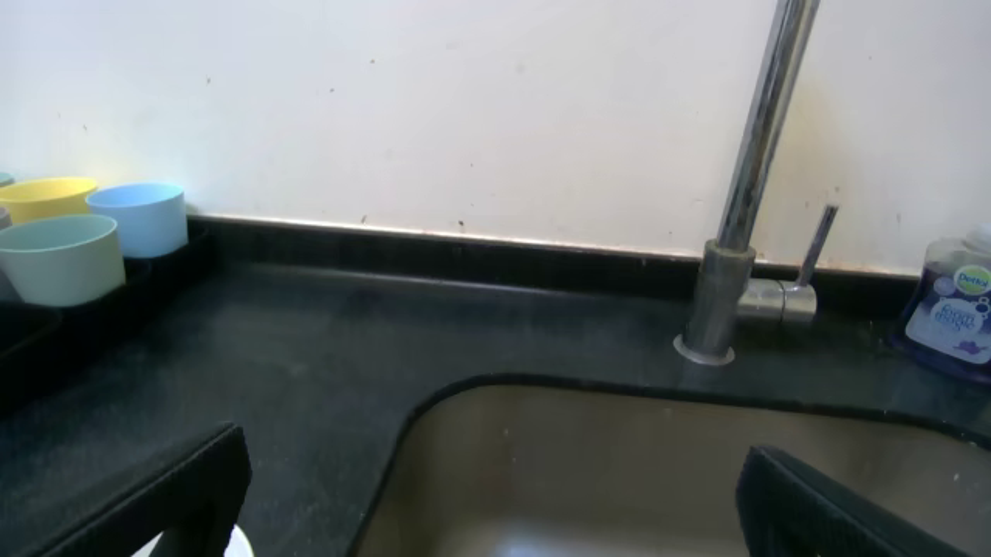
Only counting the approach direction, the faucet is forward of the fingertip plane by 25.5 cm.
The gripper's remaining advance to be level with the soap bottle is 25.9 cm.
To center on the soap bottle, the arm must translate right.
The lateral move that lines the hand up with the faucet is 17.2 cm to the right.
